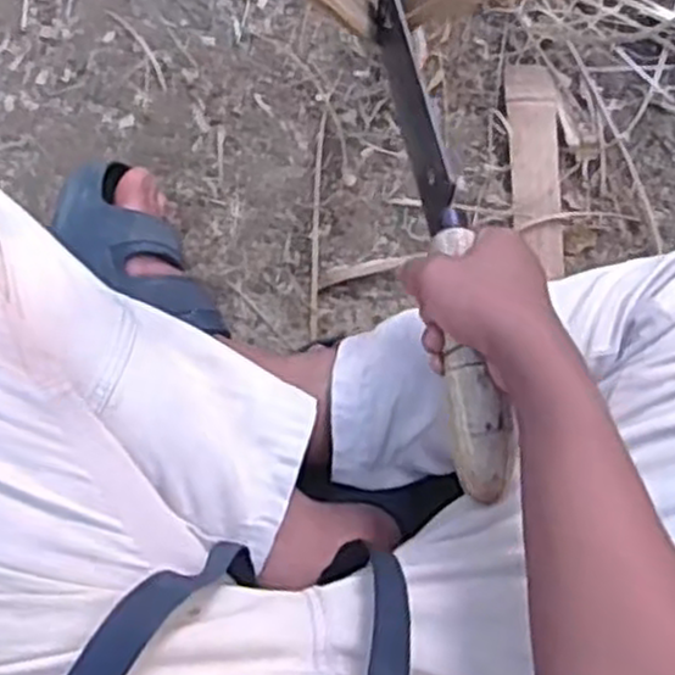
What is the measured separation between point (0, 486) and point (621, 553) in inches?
11.70

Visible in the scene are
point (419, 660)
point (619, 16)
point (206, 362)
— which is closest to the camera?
point (419, 660)

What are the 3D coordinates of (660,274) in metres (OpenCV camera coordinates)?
(0.221, -0.043, 0.606)

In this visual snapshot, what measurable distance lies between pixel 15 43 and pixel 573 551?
24.76 inches

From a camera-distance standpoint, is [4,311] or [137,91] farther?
[137,91]

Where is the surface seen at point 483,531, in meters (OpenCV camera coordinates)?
(0.086, 0.112, 0.543)

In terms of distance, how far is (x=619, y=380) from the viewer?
57.9 centimetres

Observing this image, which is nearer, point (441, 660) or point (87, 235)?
point (441, 660)

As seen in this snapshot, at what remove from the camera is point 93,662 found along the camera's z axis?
449mm

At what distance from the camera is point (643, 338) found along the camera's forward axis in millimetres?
587

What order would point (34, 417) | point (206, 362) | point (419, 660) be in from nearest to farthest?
point (34, 417) → point (419, 660) → point (206, 362)

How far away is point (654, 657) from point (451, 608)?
0.16 metres

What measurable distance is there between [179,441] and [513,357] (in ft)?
0.65

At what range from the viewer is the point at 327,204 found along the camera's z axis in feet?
2.47

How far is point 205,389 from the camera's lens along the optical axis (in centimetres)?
56.2

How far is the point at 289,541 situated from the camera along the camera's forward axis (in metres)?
0.59

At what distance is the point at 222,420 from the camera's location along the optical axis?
555 mm

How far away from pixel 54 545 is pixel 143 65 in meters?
0.44

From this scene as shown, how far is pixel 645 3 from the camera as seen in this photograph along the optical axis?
2.426 ft

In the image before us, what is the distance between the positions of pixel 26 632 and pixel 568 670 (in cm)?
25.9

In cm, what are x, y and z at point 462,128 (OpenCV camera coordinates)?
(10.7, -17.9, 75.5)

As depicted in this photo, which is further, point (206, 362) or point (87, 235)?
point (87, 235)

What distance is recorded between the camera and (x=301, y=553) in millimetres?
582
